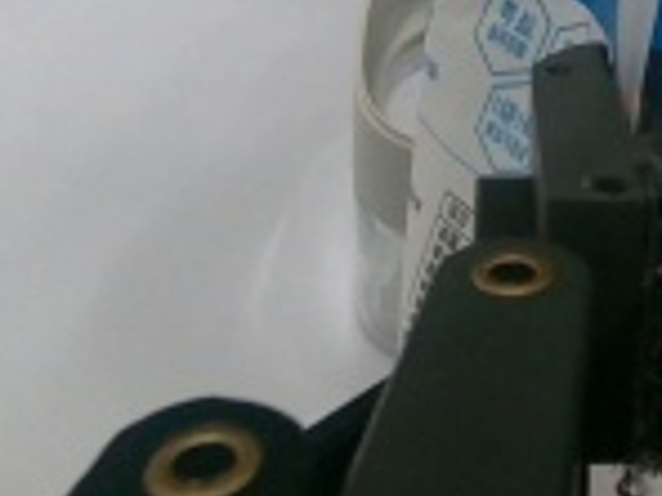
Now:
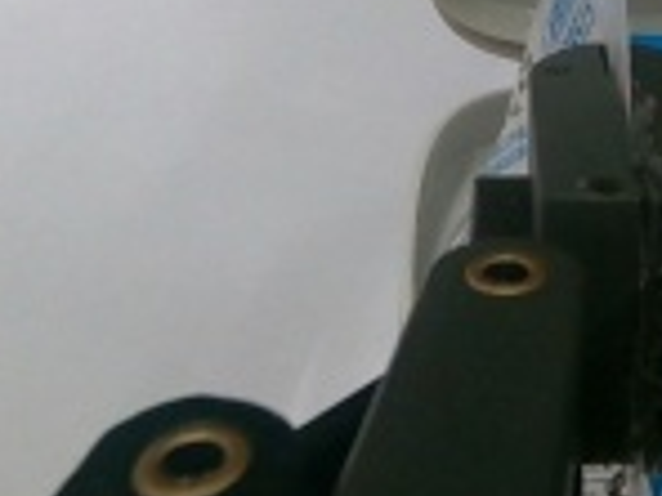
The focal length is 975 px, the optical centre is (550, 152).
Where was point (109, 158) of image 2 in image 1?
[133, 74]
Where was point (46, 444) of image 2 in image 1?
[76, 273]
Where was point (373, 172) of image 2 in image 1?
[349, 93]
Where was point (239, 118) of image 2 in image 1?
[240, 50]
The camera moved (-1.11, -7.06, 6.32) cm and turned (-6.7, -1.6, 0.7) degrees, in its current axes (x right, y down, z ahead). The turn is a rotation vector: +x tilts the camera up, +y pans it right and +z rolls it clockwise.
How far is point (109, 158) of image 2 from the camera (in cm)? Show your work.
Match in image 1: (133, 74)
Lens distortion: small
Without the rotation = (133, 74) rotated by (6.7, 1.6, -0.7) degrees = (157, -36)
Shift in y = -36 - 158 = -194 px
Pixels from centre = -36 - 152 = -188 px
Depth = (focal length * move down - pixels from centre * move ahead) / shift = (975 * (-7.06) - (-188) * 6.32) / (-194) = (-6883.5 - (-1188.16)) / (-194) = -5695.34 / (-194) = 29.4 cm
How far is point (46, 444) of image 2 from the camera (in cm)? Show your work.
Match in image 1: (76, 273)
Lens distortion: small
Without the rotation = (76, 273) rotated by (6.7, 1.6, -0.7) degrees = (114, 163)
Shift in y = 163 - 444 = -281 px
Pixels from centre = 163 - 152 = 11 px
Depth = (focal length * move down - pixels from centre * move ahead) / shift = (975 * (-7.06) - 11 * 6.32) / (-281) = (-6883.5 - 69.52) / (-281) = -6953.02 / (-281) = 24.7 cm
